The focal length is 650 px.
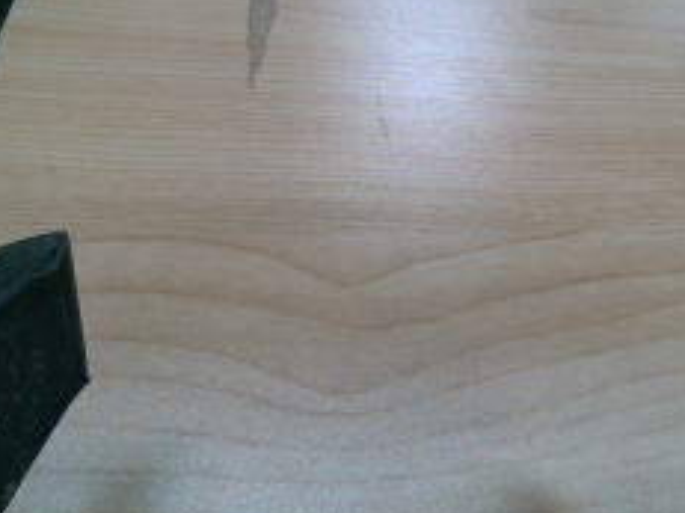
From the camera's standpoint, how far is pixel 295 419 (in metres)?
0.120

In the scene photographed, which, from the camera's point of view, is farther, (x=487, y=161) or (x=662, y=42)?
(x=662, y=42)

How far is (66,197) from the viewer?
0.147 m

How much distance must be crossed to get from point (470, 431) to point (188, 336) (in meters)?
0.058

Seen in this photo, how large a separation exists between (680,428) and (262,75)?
0.437 ft

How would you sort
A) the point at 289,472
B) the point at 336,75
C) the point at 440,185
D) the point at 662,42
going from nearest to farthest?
the point at 289,472, the point at 440,185, the point at 336,75, the point at 662,42

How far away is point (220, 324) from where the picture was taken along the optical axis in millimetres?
131

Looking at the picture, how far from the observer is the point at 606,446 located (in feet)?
0.401

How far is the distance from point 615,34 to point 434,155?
90 millimetres

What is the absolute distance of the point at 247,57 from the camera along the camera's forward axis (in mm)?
184

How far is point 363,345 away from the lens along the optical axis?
0.131 meters

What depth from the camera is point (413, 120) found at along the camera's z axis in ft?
0.572

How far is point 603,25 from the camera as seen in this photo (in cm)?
21.2

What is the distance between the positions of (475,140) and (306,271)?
0.063 meters

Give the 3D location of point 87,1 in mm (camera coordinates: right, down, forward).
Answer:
(-79, -79, 195)

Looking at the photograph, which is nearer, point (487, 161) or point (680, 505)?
point (680, 505)

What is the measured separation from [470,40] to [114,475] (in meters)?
0.159

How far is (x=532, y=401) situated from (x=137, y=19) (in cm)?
15.5

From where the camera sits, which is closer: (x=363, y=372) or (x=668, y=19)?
(x=363, y=372)

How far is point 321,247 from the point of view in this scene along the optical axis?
0.145m

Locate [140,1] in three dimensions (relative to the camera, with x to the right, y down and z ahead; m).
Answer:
(-0.063, -0.079, 0.198)

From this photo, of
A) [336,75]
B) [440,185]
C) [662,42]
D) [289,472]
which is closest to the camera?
[289,472]

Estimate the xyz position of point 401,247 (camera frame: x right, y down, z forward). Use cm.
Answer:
(1.3, -0.2, 14.7)
